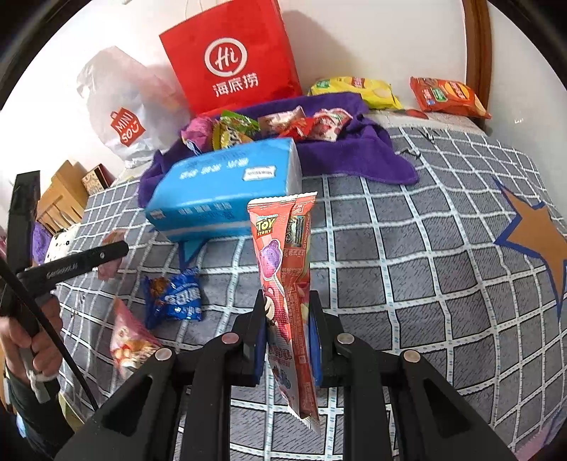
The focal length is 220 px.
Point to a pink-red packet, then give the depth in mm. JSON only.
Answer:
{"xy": [128, 337], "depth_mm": 118}

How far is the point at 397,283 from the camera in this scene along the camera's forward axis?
0.151m

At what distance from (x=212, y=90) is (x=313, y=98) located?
0.204 meters

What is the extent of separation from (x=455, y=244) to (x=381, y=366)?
0.150 m

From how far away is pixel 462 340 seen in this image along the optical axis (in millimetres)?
106

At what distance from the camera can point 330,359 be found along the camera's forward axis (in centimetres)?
6.8

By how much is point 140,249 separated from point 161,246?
4.4 cm

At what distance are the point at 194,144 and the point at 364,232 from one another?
27.8 cm

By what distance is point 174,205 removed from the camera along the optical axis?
182mm

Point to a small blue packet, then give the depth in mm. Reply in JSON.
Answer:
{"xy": [177, 298], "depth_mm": 166}

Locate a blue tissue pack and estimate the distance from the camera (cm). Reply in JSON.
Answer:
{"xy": [227, 188], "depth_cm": 17.4}

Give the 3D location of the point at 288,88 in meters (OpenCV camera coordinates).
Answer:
(0.001, -0.285, 0.336)

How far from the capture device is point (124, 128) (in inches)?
13.96

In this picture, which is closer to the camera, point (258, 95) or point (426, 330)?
point (426, 330)

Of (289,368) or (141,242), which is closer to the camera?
(289,368)

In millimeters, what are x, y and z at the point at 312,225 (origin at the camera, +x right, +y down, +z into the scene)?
(23, -14, 204)

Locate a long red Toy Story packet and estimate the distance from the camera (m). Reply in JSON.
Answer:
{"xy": [284, 248], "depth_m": 0.095}

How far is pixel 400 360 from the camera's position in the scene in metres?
0.063

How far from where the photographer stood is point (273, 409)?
0.116 meters

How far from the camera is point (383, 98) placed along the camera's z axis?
0.319m

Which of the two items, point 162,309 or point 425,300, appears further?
point 162,309
